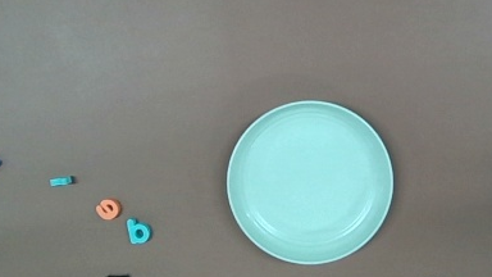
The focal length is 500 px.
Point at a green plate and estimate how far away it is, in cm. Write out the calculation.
Location: (309, 184)
Edge pixels: (227, 182), (392, 182)
Span in the image = 392 − 227 = 165 px
Real span ≈ 19.9 cm
Distance = focal length × real span / span in the image = 500 × 19.9 / 165 = 60.3 cm
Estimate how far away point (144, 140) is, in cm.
61.5
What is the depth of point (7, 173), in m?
0.617
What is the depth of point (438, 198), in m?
0.620
